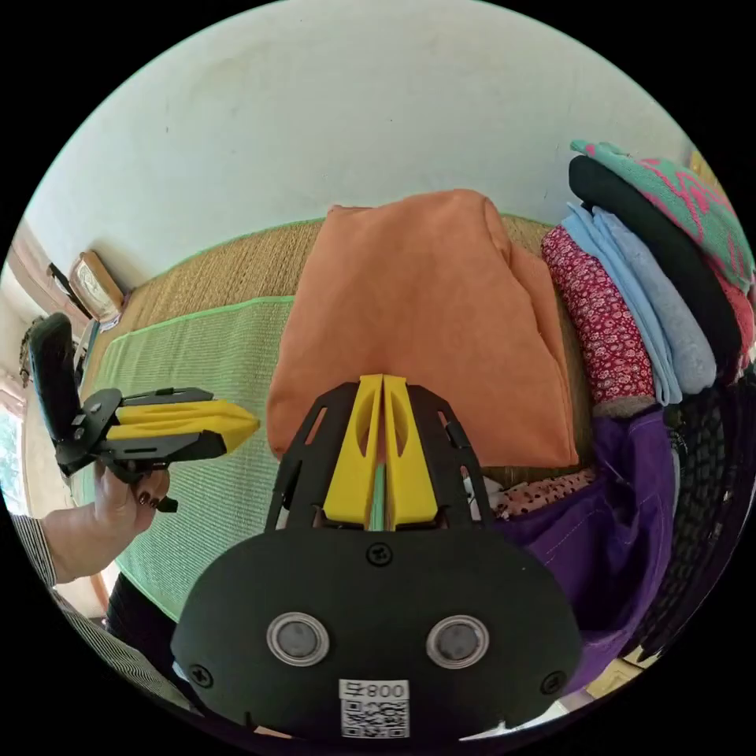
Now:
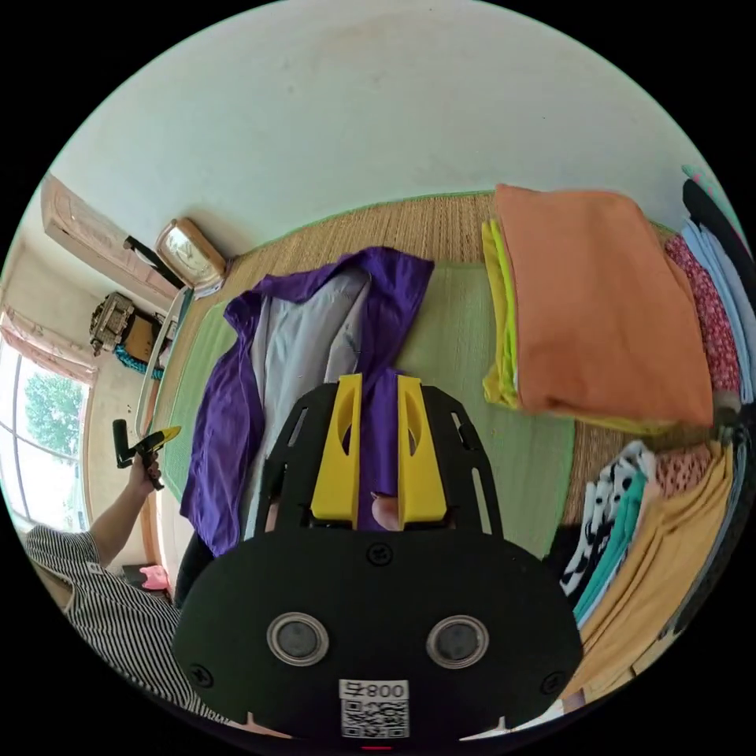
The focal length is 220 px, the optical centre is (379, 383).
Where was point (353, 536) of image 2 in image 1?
on the gripper
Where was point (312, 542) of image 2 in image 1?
on the gripper
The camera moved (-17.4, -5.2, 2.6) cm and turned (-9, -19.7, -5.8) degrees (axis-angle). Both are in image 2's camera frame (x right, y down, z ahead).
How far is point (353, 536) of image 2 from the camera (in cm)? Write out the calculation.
Match in image 1: it moves with the camera, so can't triangulate
Depth by eye ≈ 4.8 cm
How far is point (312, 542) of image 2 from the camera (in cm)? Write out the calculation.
Match in image 1: it moves with the camera, so can't triangulate
Depth by eye ≈ 4.6 cm
